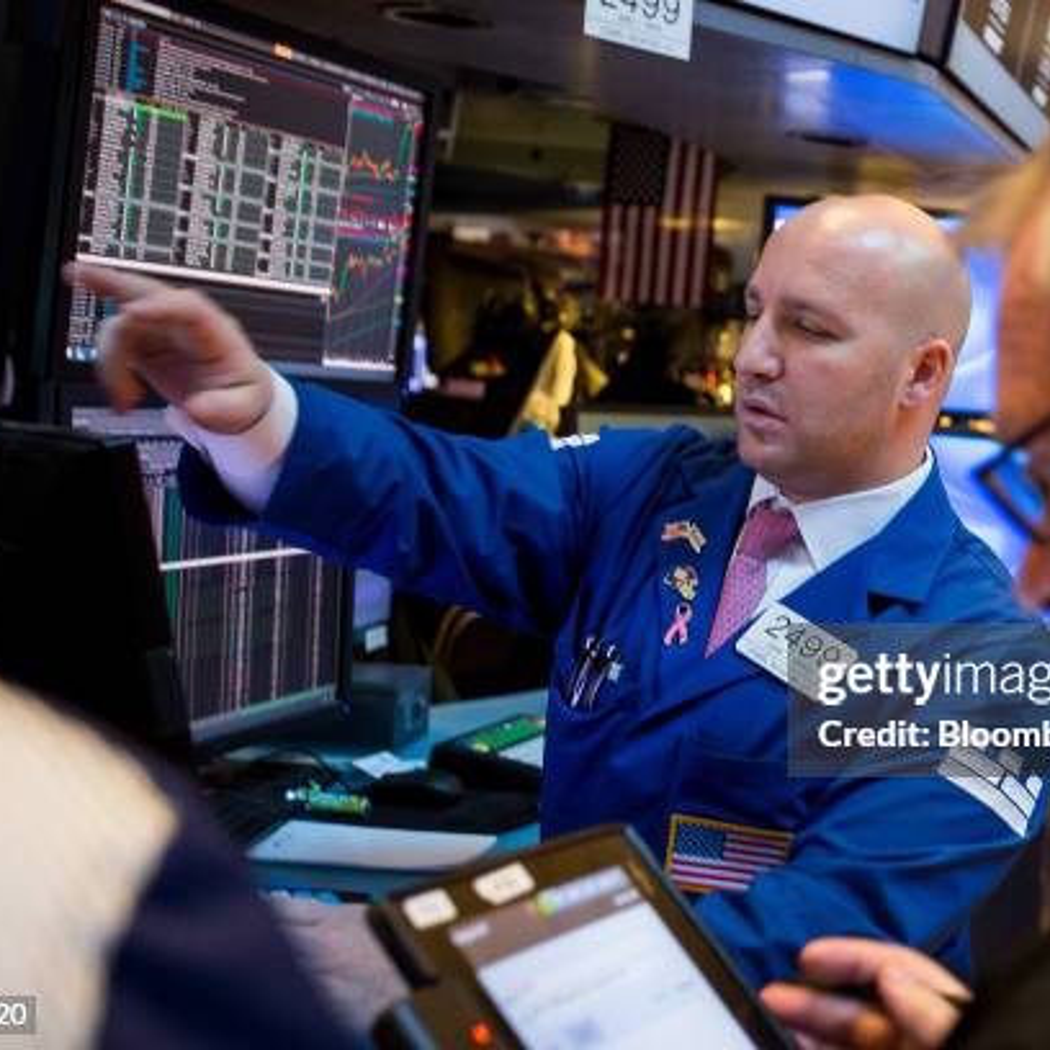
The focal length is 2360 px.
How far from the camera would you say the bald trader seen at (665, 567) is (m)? The camera is 2.09 m from the bald trader seen at (665, 567).
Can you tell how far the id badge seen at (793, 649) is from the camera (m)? Approximately 2.01 m.
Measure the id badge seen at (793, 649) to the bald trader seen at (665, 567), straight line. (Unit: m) Roughly 0.16 m.
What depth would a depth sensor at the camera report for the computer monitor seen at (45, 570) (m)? About 1.56 m.
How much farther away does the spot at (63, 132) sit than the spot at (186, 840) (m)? About 0.93 m further away.
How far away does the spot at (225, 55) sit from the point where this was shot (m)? Roughly 2.17 m.
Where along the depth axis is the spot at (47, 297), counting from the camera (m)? The depth is 2.03 m.
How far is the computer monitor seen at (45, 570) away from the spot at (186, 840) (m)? roughly 0.54 m
